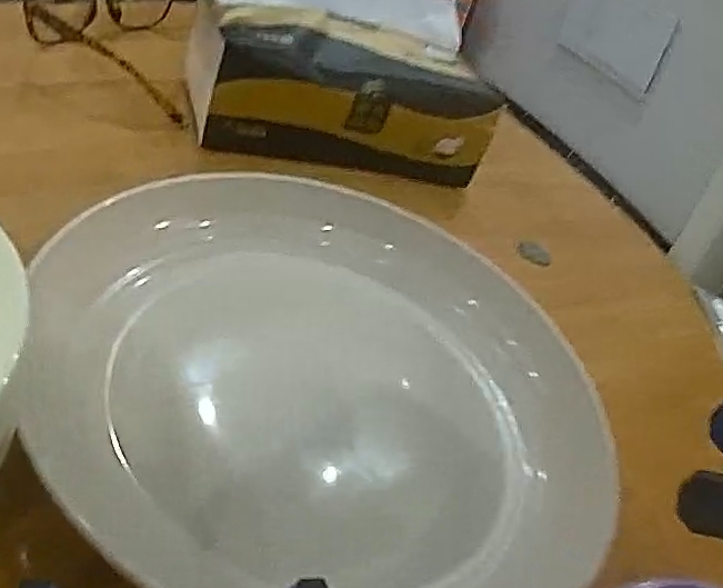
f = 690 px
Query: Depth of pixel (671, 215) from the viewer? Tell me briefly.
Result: Looks like 1610 millimetres.
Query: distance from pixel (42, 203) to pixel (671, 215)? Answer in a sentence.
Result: My estimate is 1647 millimetres.
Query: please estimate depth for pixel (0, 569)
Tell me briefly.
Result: Estimated at 143 millimetres.
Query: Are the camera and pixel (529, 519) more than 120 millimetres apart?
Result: Yes.
